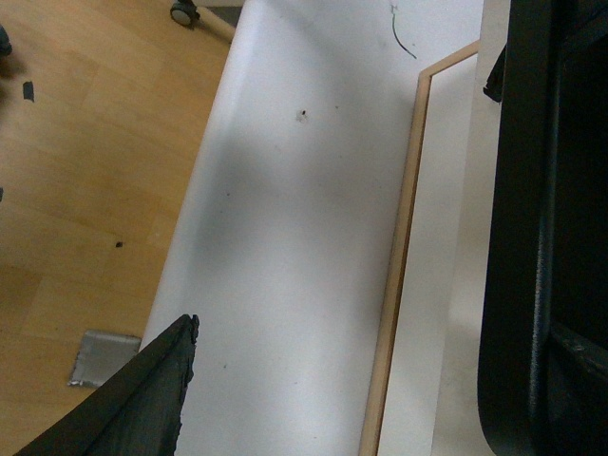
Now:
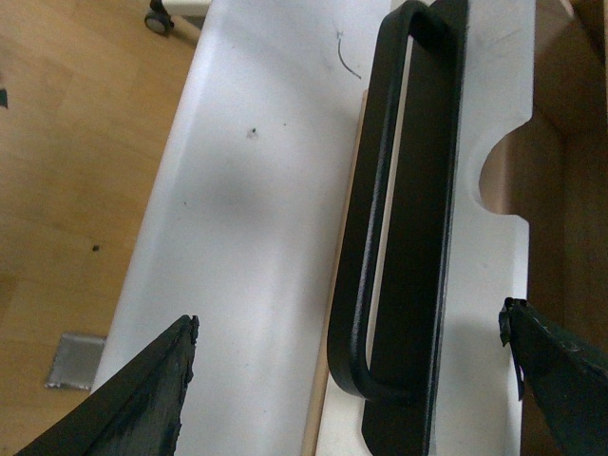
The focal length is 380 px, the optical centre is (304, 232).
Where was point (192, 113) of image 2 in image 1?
[236, 91]
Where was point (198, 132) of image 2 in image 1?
[243, 112]
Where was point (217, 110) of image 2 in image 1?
[263, 88]
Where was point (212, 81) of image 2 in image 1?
[258, 54]
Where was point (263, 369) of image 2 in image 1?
[314, 387]
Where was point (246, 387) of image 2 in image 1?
[295, 408]
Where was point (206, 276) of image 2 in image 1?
[252, 280]
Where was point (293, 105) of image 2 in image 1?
[345, 86]
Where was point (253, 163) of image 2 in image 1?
[303, 150]
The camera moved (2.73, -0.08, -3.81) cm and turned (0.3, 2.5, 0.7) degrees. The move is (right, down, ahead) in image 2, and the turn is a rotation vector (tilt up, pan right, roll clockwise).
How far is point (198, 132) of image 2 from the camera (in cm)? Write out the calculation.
Same point in image 1: (243, 112)
Lens distortion: small
Without the rotation = (243, 112) rotated by (-0.3, -2.5, -0.7) degrees = (225, 114)
Parallax in x = 225 - 198 = 27 px
Pixels from centre = 225 - 304 = -79 px
Depth = (focal length * move right - pixels from centre * move ahead) / parallax = (380 * 2.73 - (-79) * (-3.81)) / 27 = (1037.4 - 300.99) / 27 = 736.41 / 27 = 27.3 cm
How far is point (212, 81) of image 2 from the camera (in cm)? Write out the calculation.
Same point in image 1: (258, 54)
Lens distortion: small
Without the rotation = (258, 54) rotated by (-0.3, -2.5, -0.7) degrees = (239, 56)
Parallax in x = 239 - 212 = 27 px
Pixels from centre = 239 - 304 = -65 px
Depth = (focal length * move right - pixels from centre * move ahead) / parallax = (380 * 2.73 - (-65) * (-3.81)) / 27 = (1037.4 - 247.65) / 27 = 789.75 / 27 = 29.2 cm
